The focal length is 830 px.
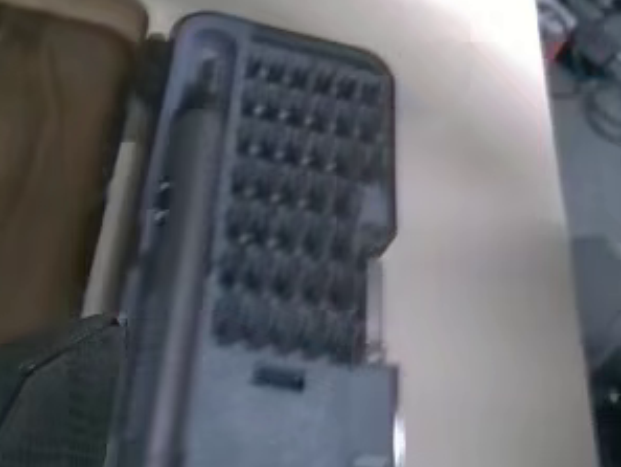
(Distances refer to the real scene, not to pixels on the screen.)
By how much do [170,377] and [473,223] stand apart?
4.98 inches

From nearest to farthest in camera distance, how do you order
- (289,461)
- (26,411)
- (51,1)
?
(26,411), (289,461), (51,1)

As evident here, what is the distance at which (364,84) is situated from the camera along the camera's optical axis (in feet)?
0.956

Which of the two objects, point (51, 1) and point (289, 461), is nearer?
point (289, 461)

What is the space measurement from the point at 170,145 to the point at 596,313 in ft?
0.860

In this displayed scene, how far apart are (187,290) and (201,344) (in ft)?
0.055

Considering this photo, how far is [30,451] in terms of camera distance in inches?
2.89

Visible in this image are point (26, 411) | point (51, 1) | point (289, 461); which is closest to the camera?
point (26, 411)

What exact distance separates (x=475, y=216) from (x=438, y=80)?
6.6 cm

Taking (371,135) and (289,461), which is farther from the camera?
(371,135)

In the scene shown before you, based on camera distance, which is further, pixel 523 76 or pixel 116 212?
pixel 523 76

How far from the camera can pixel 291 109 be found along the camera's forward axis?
10.89 inches

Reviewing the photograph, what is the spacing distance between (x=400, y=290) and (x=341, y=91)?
73 mm

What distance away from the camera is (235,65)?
0.277 metres

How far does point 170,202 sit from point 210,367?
0.053 m

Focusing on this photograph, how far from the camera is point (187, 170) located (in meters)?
0.250

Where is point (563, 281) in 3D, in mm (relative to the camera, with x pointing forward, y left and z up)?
(286, -89, -17)

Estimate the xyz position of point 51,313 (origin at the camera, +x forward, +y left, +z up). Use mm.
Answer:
(222, 69, -21)

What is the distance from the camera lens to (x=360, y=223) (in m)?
0.260

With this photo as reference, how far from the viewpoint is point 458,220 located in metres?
0.288

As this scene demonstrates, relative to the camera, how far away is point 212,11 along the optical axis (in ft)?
0.946

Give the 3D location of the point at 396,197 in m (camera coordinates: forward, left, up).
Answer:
(0.285, -0.030, 0.012)

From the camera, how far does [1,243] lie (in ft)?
0.751
